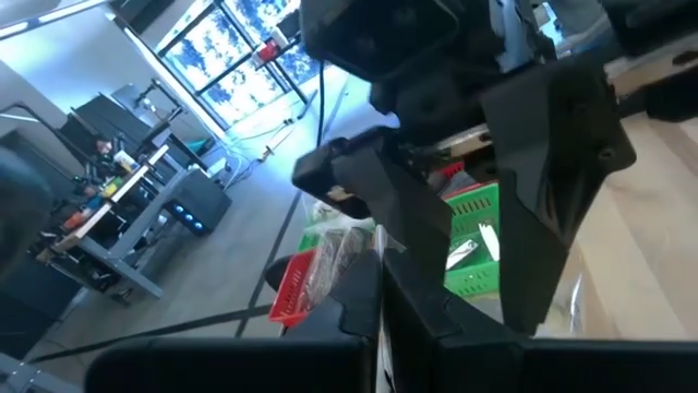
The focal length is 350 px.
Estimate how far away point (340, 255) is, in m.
0.47
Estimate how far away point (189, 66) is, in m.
4.84
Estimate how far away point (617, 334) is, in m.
0.28
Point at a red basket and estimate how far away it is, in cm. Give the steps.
Position in the image: (285, 314)
Edges: (284, 324), (313, 249)
Size in the image = sqrt((313 - 284)^2 + (324 - 249)^2) = 80 px
Actual size ≈ 11.6 cm
Depth = focal length * actual size / size in the image = 350 * 11.6 / 80 = 50.8 cm
